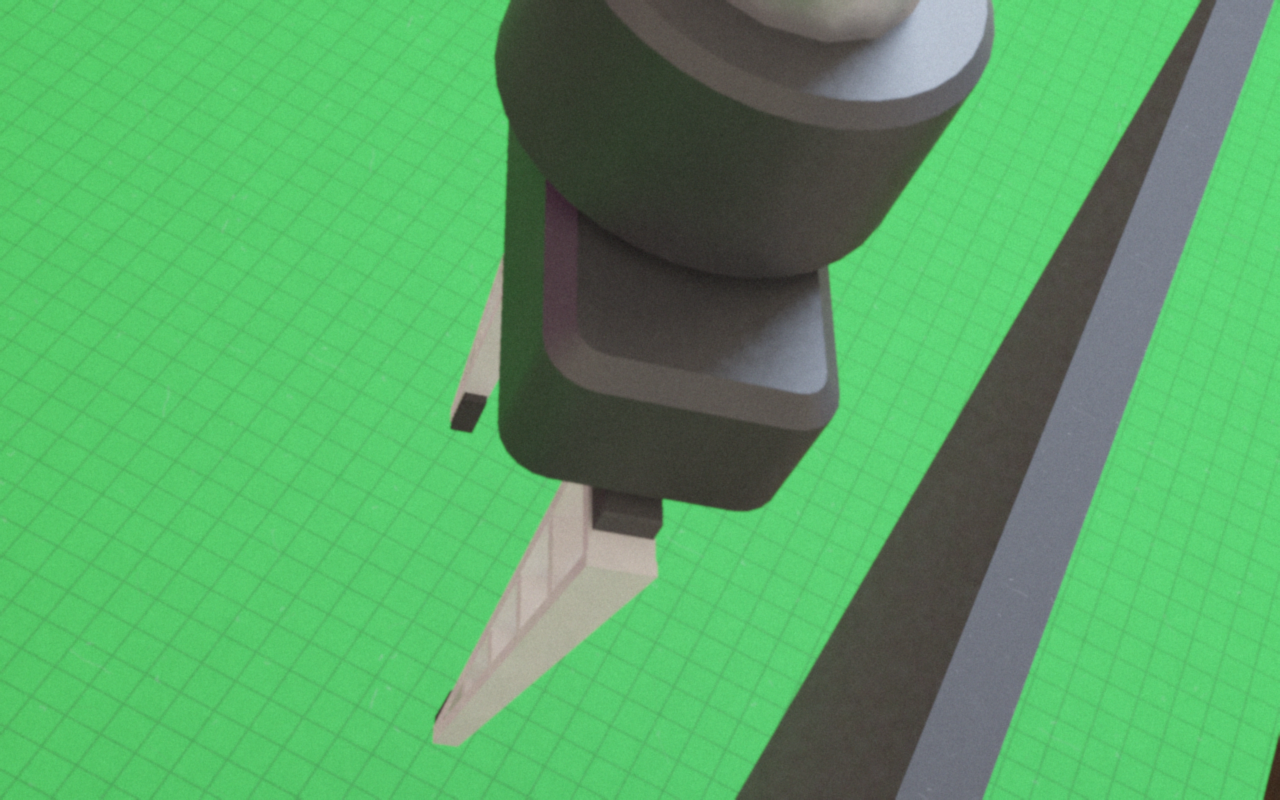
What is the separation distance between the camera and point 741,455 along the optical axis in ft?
1.01

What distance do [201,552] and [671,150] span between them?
119.8 centimetres

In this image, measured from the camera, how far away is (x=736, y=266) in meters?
0.30

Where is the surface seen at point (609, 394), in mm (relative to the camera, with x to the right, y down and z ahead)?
(-5, -1, 293)

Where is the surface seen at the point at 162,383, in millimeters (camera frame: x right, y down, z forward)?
(-376, -13, 1513)

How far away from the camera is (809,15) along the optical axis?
280mm

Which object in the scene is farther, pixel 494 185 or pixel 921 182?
pixel 921 182

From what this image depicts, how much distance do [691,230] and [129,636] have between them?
3.786 ft

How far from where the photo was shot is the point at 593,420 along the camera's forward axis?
0.980 ft

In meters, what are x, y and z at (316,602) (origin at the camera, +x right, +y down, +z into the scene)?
(-0.239, 0.150, 1.423)

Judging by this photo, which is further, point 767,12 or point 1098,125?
point 1098,125

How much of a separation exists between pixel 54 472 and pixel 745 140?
124.9 centimetres

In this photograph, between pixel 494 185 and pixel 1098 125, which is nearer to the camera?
pixel 494 185

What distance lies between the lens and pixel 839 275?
1.76 metres

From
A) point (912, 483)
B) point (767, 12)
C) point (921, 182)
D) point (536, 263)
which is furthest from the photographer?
point (921, 182)

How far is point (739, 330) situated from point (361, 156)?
1449mm

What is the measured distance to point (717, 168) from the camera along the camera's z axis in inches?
11.25

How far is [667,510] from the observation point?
1549 mm

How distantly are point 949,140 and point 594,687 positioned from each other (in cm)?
75.2

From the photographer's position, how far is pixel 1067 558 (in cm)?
53.3

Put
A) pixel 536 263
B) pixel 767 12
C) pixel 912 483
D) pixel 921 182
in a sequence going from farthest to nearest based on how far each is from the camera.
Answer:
pixel 921 182, pixel 912 483, pixel 536 263, pixel 767 12

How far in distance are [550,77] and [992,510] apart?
0.33 meters

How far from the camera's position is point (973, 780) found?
1.582ft
